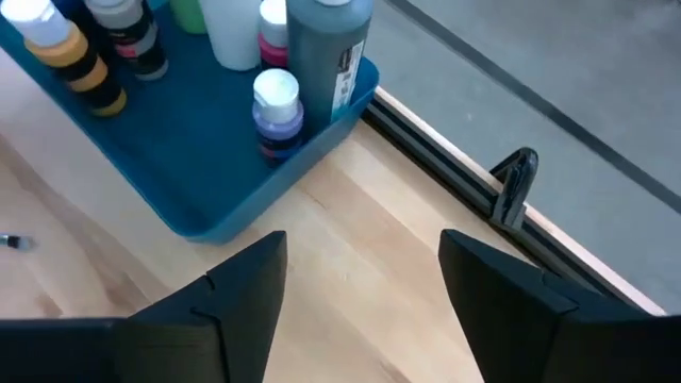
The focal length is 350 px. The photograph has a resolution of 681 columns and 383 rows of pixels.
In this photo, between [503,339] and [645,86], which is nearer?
[503,339]

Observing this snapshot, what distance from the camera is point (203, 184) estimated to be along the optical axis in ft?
0.935

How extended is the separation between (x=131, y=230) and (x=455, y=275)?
0.839 feet

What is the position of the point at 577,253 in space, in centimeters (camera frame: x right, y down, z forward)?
(19.5, 5.3, 28.0)

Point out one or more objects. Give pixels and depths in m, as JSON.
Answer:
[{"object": "tall grey bottle", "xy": [325, 53], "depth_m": 0.198}]

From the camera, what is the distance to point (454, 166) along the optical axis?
0.971 feet

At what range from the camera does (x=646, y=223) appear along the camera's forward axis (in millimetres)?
1277

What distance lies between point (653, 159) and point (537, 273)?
1829 mm

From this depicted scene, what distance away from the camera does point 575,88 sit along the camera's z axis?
1502 millimetres

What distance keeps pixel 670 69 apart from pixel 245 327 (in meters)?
2.287

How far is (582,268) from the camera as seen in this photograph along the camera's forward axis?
0.897 feet

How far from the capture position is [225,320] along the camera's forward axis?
0.062 metres

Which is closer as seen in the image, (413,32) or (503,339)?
(503,339)

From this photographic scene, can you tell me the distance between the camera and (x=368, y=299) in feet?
0.869

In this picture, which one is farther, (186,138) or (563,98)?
(563,98)

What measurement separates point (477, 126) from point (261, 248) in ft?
4.638

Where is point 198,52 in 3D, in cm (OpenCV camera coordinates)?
(-13.5, -13.1, 33.2)

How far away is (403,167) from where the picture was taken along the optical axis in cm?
31.1
